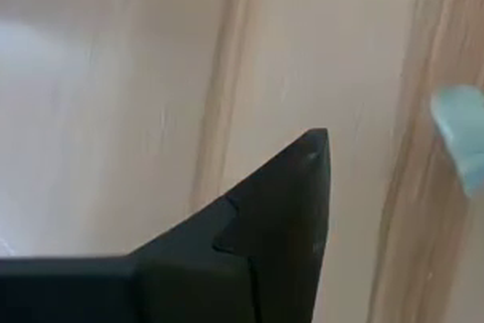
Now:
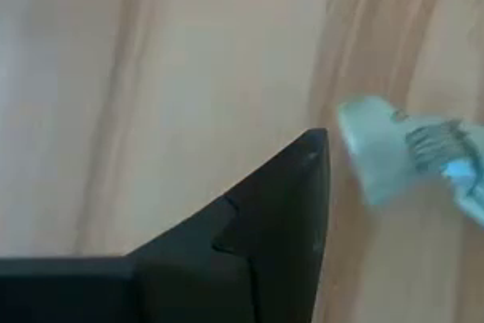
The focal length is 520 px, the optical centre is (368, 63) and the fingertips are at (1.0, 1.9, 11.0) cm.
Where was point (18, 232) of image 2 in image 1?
[134, 216]
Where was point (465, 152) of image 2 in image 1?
out of view
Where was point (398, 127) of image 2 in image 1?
out of view
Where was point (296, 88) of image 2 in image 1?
[387, 80]
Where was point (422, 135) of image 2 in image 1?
out of view
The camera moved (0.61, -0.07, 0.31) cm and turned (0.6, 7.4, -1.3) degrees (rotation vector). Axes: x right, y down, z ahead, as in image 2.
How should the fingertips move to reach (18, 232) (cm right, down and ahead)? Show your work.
Match in image 1: (134, 216)
Lens distortion: small, but the point shifts too little to triangulate reliably
Depth by eye ~ 13.5 cm
Right of the camera ~ -9.2 cm
Down from the camera ~ 4.5 cm
From the fingertips = (right, down, depth) - fingertips = (-9.2, 4.5, 13.5) - (1.0, 1.9, 11.0) = (-10.2, 2.6, 2.5) cm
Between the fingers? no
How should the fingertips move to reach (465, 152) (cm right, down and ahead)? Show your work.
Match in image 1: out of view, so can't triangulate
Depth by eye ~ 12.6 cm
Right of the camera = (x - centre x) * depth / focal length = (465 - 368) * 12.6 / 520 = 2.4 cm
Down from the camera = (y - centre y) * depth / focal length = (152 - 63) * 12.6 / 520 = 2.2 cm
From the fingertips = (right, down, depth) - fingertips = (2.4, 2.2, 12.6) - (1.0, 1.9, 11.0) = (1.4, 0.3, 1.6) cm
Between the fingers? maybe
